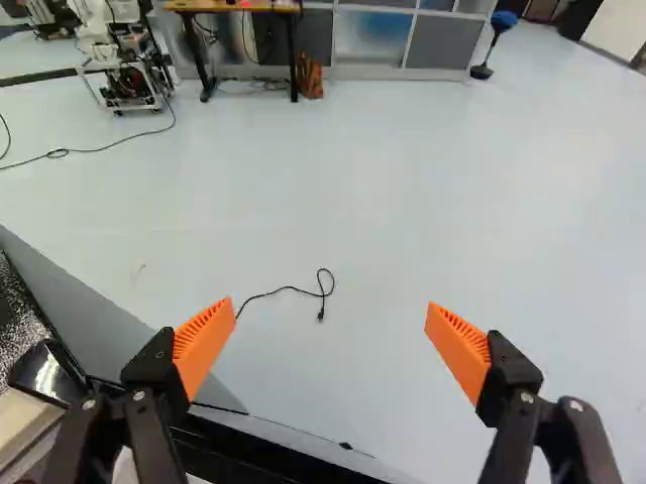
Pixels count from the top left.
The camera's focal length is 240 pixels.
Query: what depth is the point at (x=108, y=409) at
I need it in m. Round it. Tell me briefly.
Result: Depth: 0.1 m.
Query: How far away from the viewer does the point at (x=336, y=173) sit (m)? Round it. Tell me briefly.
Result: Approximately 1.8 m.
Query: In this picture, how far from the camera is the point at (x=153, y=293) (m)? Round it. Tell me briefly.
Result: Depth: 1.2 m.
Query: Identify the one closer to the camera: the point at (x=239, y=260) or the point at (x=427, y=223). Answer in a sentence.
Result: The point at (x=239, y=260) is in front.
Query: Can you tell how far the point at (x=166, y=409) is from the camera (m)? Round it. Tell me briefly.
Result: Roughly 0.1 m from the viewpoint.
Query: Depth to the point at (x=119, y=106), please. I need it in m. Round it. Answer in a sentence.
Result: The depth is 2.1 m.
